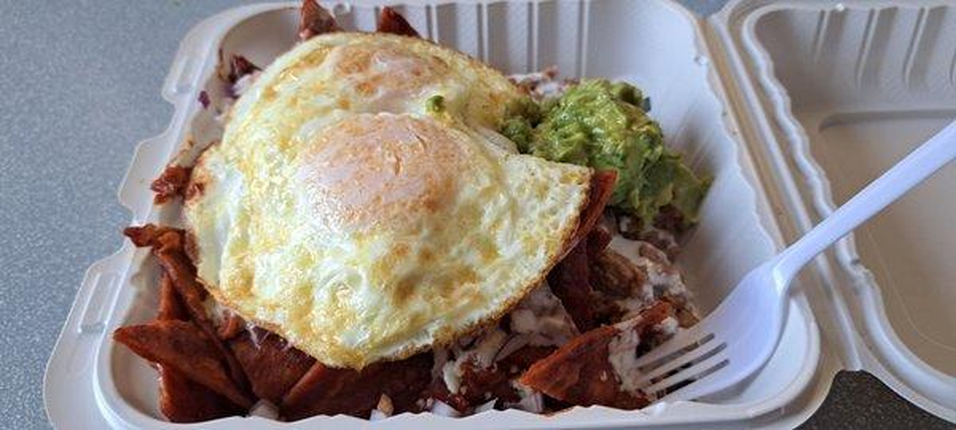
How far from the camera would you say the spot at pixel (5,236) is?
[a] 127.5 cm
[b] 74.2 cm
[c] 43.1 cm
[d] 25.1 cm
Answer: [c]
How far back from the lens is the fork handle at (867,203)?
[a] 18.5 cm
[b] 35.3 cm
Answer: [b]
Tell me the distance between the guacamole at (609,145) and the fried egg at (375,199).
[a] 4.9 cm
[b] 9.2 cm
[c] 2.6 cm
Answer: [b]
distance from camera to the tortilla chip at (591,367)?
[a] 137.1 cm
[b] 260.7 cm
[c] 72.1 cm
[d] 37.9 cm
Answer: [d]
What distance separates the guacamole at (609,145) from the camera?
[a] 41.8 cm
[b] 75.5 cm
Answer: [a]
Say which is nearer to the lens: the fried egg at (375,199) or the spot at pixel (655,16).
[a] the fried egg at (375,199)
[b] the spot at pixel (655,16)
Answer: [a]
